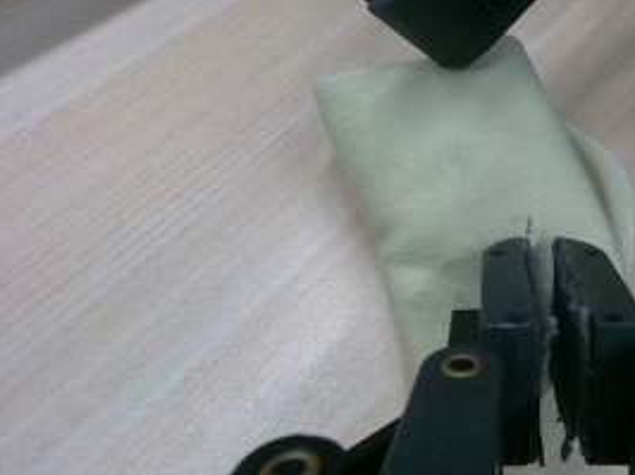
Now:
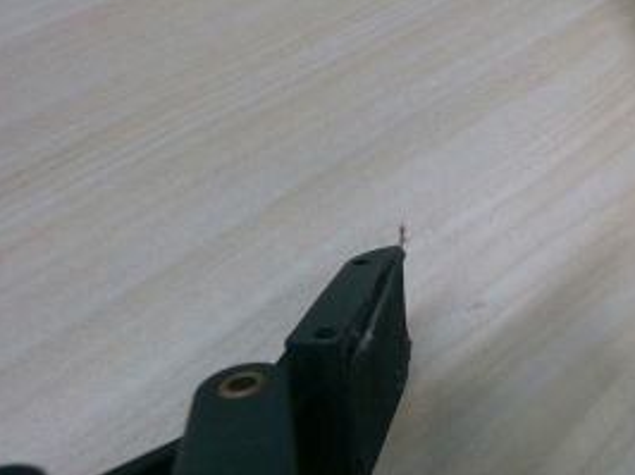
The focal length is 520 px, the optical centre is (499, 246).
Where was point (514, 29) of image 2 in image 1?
[153, 365]
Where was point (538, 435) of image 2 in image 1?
out of view
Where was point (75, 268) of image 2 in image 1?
out of view
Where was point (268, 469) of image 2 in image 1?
on the gripper
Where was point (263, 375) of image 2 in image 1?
on the gripper
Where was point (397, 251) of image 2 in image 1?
on the gripper
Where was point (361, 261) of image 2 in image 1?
on the gripper
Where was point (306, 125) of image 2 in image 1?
out of view
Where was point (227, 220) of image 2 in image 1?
out of view
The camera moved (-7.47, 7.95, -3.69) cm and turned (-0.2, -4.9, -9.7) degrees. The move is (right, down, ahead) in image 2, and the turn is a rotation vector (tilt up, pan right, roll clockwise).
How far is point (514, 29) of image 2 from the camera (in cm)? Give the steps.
Same point in image 1: (153, 365)
Lens distortion: small
Without the rotation = (153, 365) rotated by (0.2, 4.9, 9.7) degrees = (200, 304)
Parallax in x = 200 - 514 = -314 px
Pixels from centre = 200 - 499 = -299 px
Depth = (focal length · move right - pixels from centre · move ahead) / parallax = (520 · (-7.47) - (-299) · (-3.69)) / (-314) = (-3884.4 - 1103.31) / (-314) = -4987.71 / (-314) = 15.9 cm
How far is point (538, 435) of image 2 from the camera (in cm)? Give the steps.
Same point in image 1: out of view, so can't triangulate
Depth ≈ 11.0 cm
